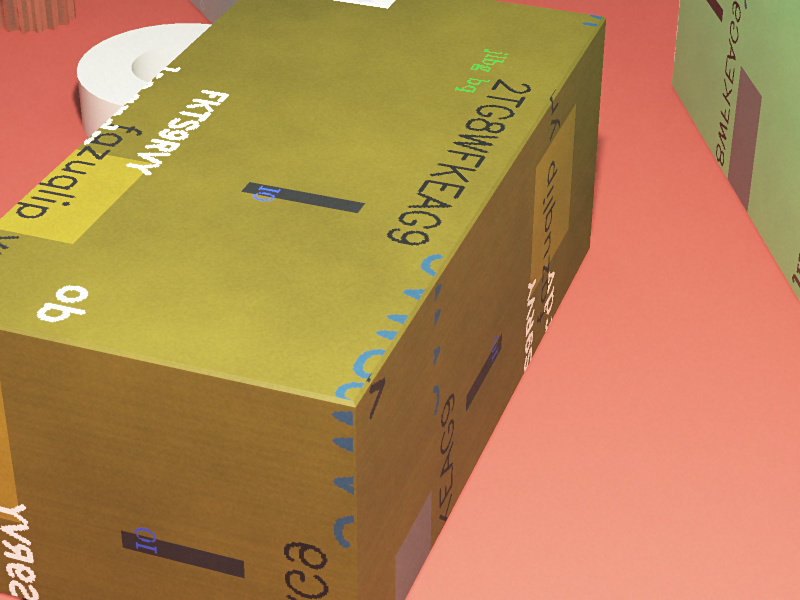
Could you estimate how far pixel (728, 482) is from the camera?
445 mm.
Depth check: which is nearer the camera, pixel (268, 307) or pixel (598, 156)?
Pixel (268, 307).
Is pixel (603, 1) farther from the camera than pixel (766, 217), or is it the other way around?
Pixel (603, 1).
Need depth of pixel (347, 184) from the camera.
415 mm.
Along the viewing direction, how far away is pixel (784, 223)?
521 mm.
